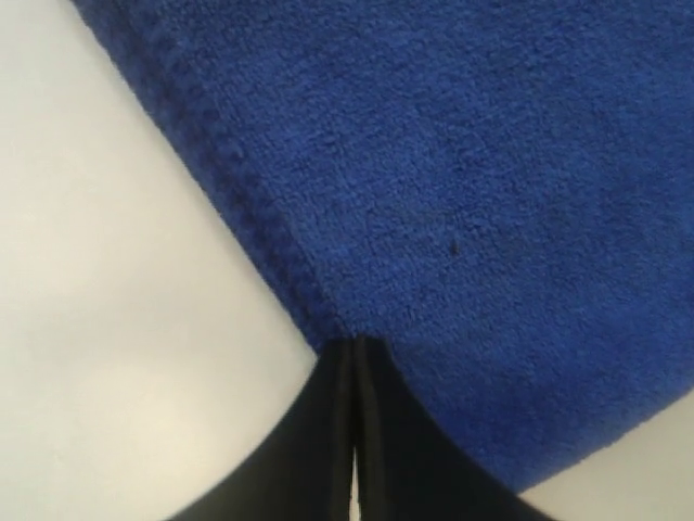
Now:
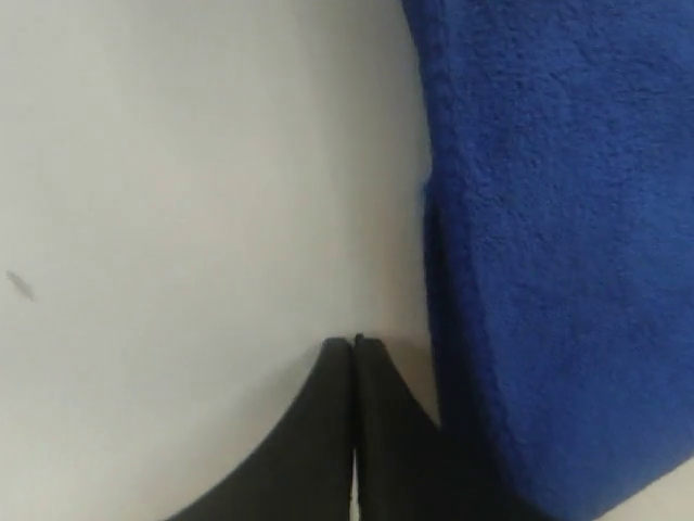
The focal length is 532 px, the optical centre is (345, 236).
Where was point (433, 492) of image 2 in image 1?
on the gripper
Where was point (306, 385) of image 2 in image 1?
on the gripper
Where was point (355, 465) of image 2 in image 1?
on the gripper
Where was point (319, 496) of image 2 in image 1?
on the gripper
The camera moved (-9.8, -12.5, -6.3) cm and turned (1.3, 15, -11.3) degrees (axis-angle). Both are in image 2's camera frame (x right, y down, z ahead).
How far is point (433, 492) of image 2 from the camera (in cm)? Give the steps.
Same point in image 1: it moves with the camera, so can't triangulate
Depth by eye: about 6.4 cm
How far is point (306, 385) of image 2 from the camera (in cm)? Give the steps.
Same point in image 1: it moves with the camera, so can't triangulate
Depth by eye: about 9.4 cm
